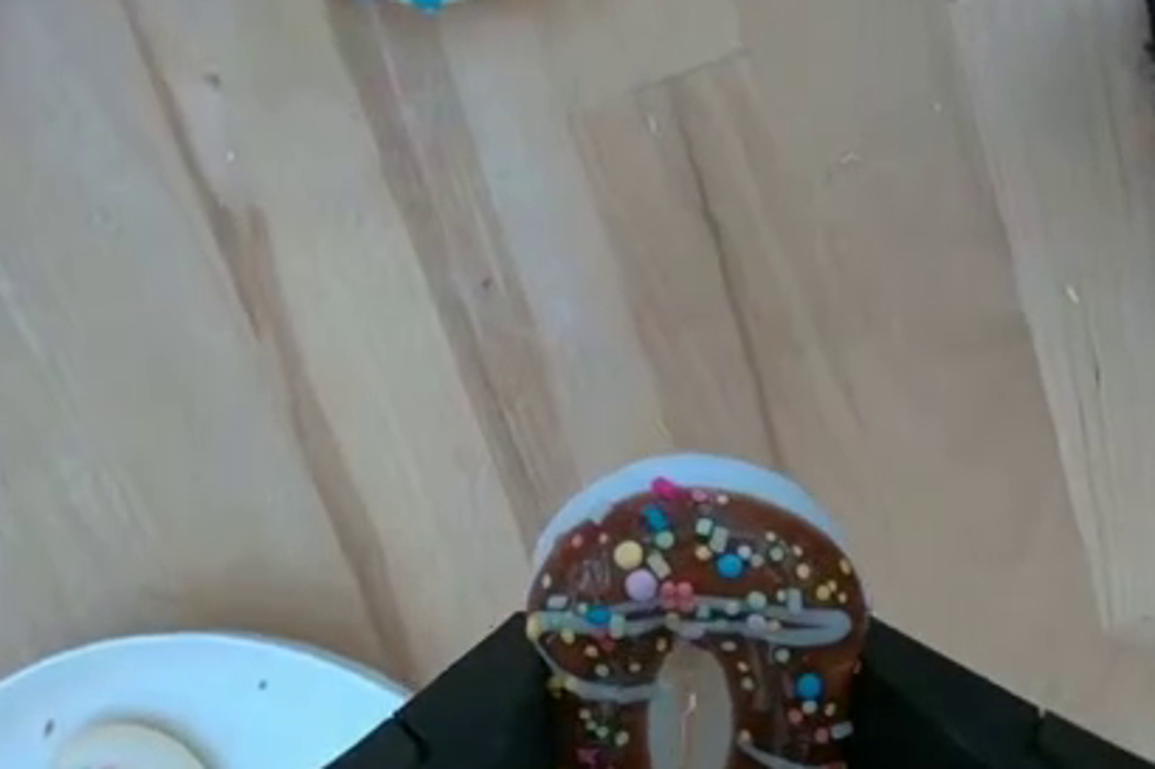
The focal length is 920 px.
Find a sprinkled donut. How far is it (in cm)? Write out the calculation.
Position in the image: (700, 595)
Endpoints: (555, 717), (851, 681)
Apparent span = √((851 − 555)² + (717 − 681)²) = 298 px
Actual span ≈ 2.9 cm
Depth = focal length × actual span / apparent span = 920 × 2.9 / 298 = 9.0 cm
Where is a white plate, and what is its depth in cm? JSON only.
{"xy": [266, 702], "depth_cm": 25.1}
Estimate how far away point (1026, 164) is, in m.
0.218
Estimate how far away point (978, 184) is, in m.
0.219
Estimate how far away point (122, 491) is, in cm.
24.2
